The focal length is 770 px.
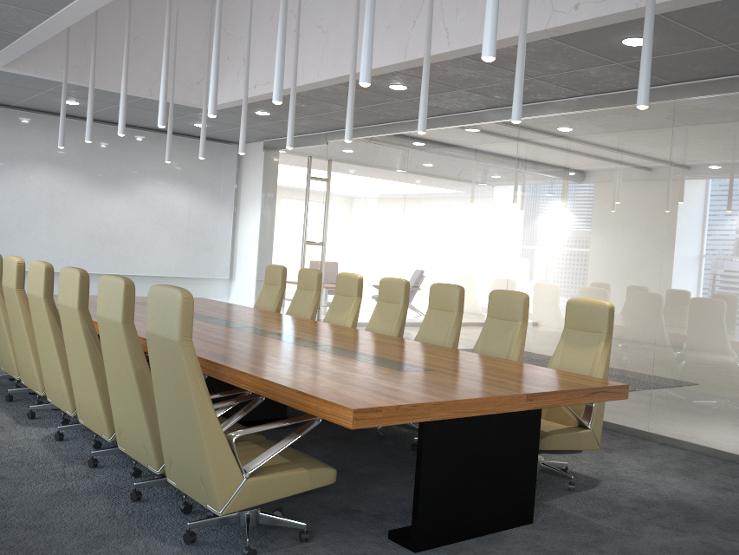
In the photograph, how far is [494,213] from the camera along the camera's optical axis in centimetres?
928

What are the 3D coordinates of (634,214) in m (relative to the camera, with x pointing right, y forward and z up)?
(2.70, 7.74, 0.64)

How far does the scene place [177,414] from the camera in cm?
404

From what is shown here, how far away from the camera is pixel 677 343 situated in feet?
24.0

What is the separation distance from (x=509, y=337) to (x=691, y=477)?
1.86 m

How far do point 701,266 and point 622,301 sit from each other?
915mm

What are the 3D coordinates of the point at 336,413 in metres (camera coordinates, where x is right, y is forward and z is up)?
(-0.16, 3.80, -0.67)

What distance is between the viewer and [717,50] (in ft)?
20.4

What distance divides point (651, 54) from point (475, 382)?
7.33 feet

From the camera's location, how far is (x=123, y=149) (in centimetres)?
1303

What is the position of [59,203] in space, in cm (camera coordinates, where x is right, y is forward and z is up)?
(-497, 1247, 119)

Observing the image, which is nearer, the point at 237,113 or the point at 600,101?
the point at 600,101

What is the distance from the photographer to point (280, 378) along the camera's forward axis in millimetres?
4410

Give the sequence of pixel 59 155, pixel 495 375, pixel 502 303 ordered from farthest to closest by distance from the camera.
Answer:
pixel 59 155, pixel 502 303, pixel 495 375

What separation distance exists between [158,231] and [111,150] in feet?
5.15

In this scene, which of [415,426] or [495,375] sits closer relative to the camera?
[495,375]

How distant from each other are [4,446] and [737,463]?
6129 mm

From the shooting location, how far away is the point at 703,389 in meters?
7.09

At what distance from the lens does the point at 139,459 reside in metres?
4.71

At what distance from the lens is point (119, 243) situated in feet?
43.0

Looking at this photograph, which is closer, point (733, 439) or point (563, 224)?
point (733, 439)

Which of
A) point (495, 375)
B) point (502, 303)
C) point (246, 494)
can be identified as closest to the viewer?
point (246, 494)

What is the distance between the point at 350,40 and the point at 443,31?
145 centimetres
